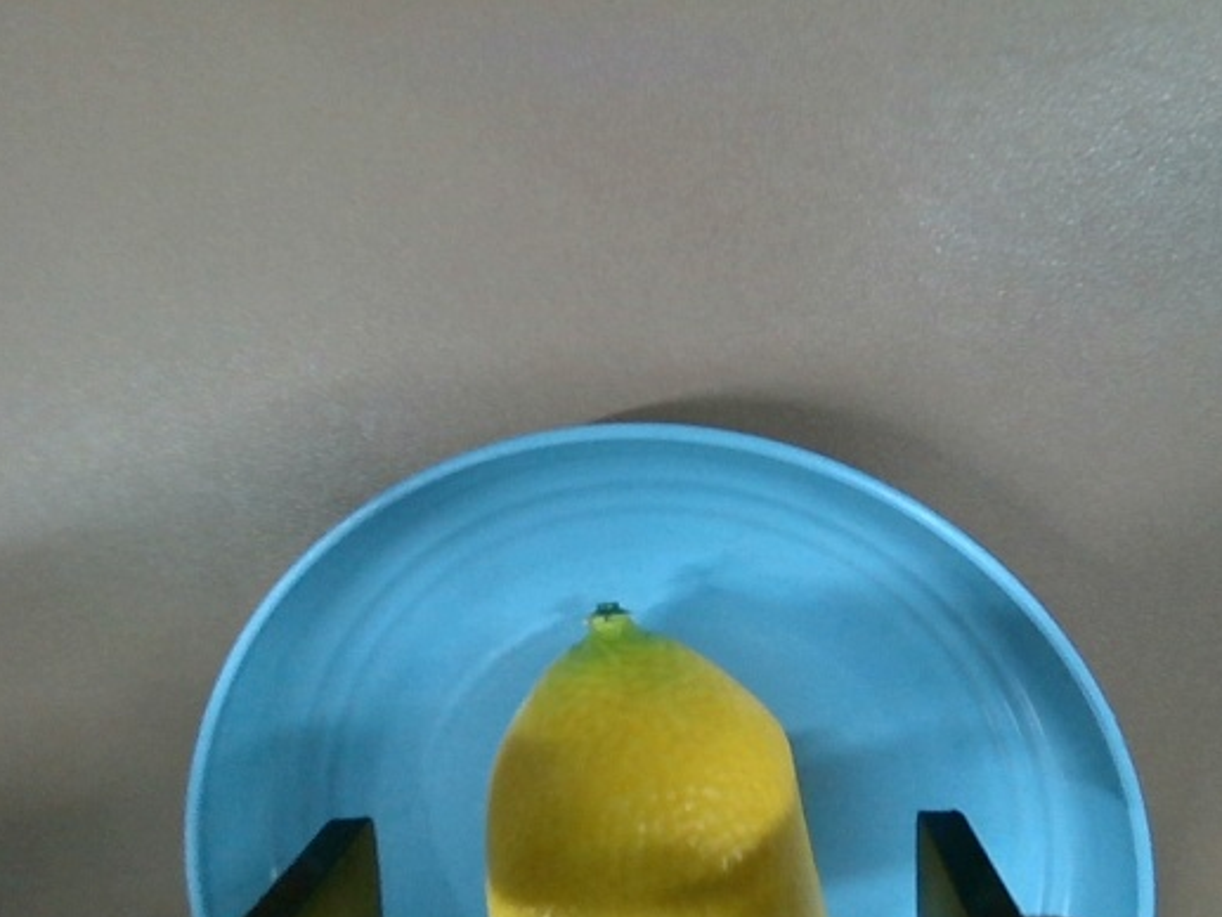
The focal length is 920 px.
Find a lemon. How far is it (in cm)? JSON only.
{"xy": [653, 885], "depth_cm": 14.1}
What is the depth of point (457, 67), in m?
0.19
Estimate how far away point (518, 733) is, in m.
0.16
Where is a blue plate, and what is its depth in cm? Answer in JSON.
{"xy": [923, 684], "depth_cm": 18.7}
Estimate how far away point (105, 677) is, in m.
0.22
